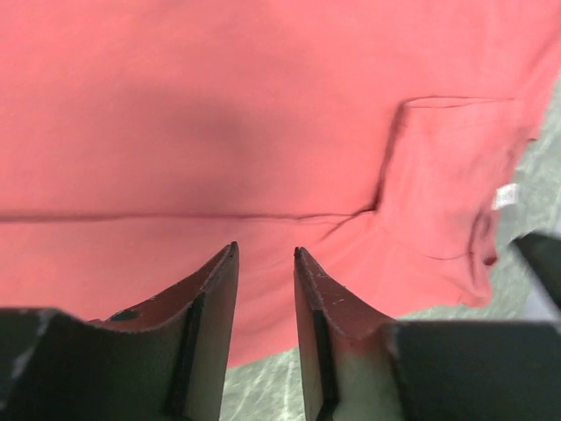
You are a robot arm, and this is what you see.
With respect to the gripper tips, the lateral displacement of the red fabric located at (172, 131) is 5 centimetres to the left.
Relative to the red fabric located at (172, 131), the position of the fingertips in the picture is lower.
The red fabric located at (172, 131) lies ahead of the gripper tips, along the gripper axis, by 7 centimetres.
